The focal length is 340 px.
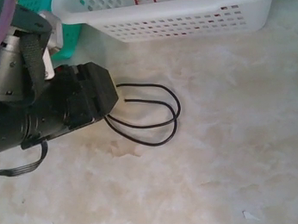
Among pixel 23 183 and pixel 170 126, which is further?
pixel 23 183

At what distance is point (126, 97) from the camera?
43.2cm

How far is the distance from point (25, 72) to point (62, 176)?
0.676 feet

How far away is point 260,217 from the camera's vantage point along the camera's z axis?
31.2 cm

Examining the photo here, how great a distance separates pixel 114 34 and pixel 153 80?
7.4cm

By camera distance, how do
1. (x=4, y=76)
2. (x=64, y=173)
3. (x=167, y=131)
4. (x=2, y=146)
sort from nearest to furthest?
(x=4, y=76), (x=2, y=146), (x=167, y=131), (x=64, y=173)

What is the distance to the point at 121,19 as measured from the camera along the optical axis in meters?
0.347

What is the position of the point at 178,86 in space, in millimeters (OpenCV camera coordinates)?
(36, -30, 406)

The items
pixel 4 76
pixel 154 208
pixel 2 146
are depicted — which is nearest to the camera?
pixel 4 76

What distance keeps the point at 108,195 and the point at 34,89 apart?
0.568 ft

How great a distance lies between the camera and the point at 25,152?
0.465 m

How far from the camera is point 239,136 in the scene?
1.154 ft

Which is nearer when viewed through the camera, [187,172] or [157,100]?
[187,172]

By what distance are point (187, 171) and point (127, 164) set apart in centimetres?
7.4

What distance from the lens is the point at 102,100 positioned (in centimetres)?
36.1

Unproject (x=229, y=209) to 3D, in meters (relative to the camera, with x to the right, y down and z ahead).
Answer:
(0.078, 0.094, 0.326)

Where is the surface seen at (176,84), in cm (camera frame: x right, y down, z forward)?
(3.4, -3.4, 40.9)

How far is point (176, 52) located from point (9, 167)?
0.904ft

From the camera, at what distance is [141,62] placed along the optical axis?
0.444 metres

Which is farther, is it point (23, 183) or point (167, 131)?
point (23, 183)

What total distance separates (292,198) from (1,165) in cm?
37.7

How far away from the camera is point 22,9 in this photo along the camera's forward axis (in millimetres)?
259

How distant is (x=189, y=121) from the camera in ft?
1.256
